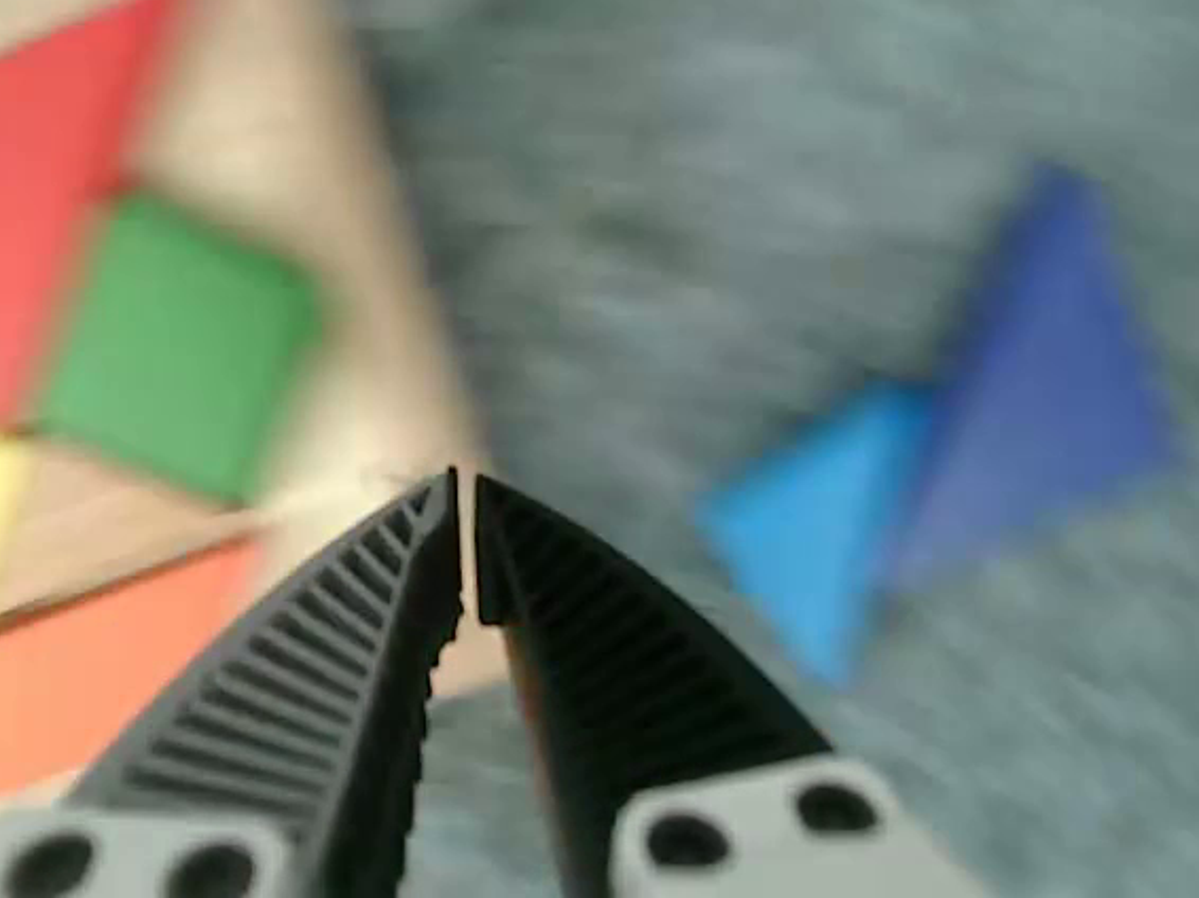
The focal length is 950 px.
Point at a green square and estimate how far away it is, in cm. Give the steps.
Pixel: (179, 348)
Edge pixels: (132, 469), (230, 237)
Apparent size = sqrt((230 - 132)^2 + (469 - 237)^2) = 252 px
Physical size: about 3.8 cm
Depth = focal length * physical size / apparent size = 950 * 3.8 / 252 = 14.3 cm
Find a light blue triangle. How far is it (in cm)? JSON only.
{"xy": [822, 528], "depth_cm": 13.8}
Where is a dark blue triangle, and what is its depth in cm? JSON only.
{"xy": [1036, 392], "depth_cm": 13.3}
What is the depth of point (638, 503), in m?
0.15
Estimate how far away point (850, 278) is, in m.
0.14
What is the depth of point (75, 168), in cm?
13.5
